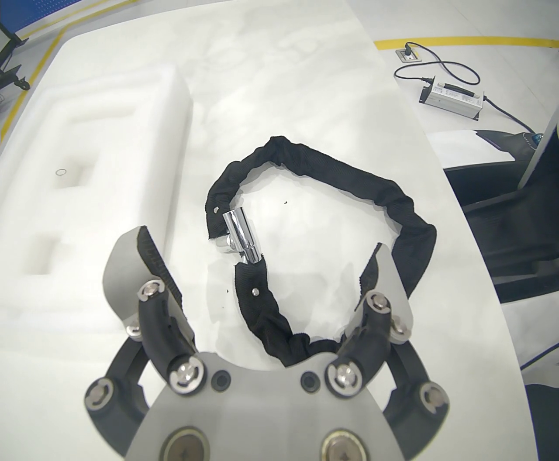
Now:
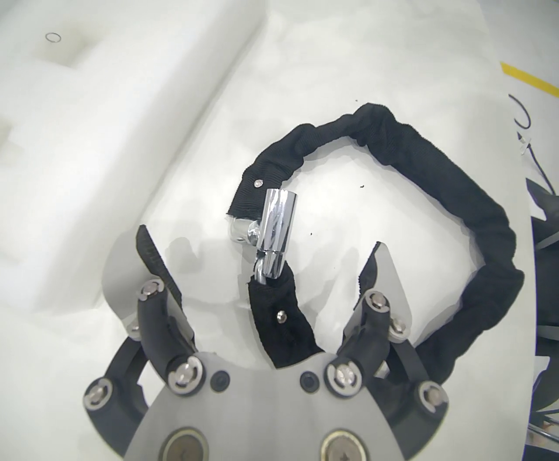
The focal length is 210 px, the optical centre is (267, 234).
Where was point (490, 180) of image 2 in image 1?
[392, 159]
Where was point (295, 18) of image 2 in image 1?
[211, 100]
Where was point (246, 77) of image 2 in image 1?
[186, 156]
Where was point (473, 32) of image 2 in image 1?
[355, 46]
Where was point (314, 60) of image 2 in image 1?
[230, 126]
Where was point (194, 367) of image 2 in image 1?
on the gripper
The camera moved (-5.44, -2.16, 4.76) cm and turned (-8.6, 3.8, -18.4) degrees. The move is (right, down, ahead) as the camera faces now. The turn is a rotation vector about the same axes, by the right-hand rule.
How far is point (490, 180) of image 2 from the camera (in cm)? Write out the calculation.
Same point in image 1: (392, 159)
Lens distortion: too large to triangulate
Depth ≈ 17.4 cm
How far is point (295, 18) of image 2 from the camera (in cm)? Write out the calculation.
Same point in image 1: (211, 100)
Lens distortion: too large to triangulate
Depth ≈ 19.8 cm
